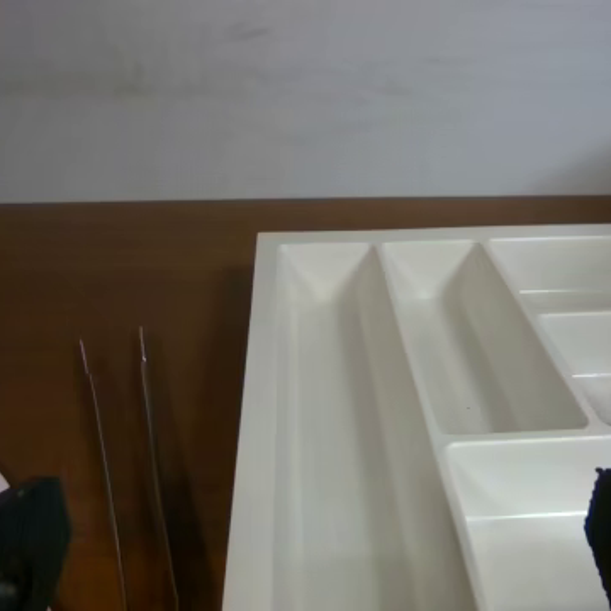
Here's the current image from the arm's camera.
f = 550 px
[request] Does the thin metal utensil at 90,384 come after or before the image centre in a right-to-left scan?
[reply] after
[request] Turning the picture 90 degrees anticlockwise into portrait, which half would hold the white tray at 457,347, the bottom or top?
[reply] top
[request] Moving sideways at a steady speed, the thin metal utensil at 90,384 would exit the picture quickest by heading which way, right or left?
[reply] left
